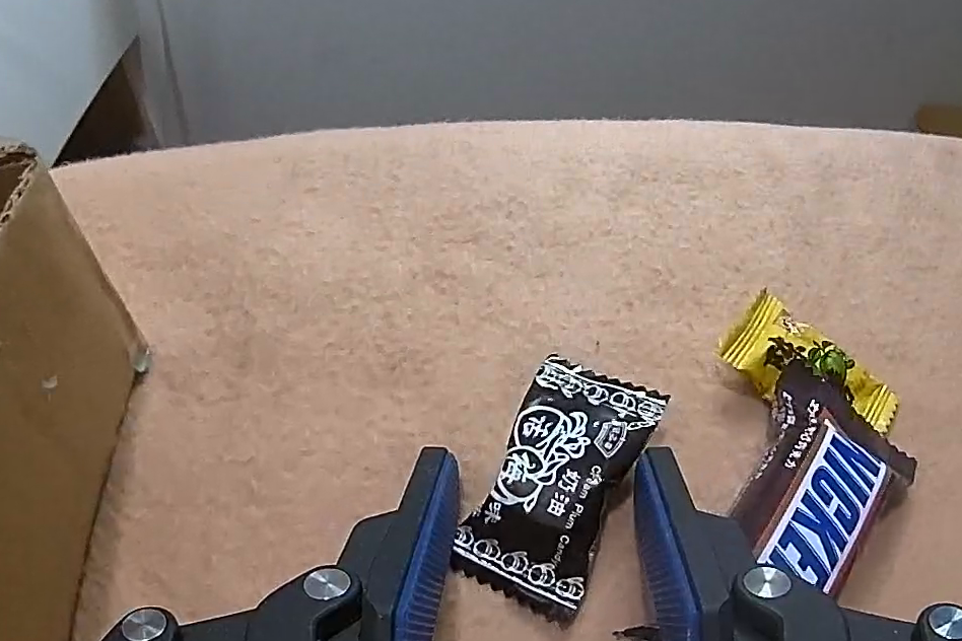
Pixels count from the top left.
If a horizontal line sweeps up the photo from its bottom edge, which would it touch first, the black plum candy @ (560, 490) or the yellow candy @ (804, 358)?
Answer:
the black plum candy
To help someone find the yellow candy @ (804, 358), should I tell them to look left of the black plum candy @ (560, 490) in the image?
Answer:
no
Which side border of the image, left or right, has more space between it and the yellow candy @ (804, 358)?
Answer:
left
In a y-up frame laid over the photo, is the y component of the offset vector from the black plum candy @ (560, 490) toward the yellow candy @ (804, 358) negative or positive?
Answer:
positive
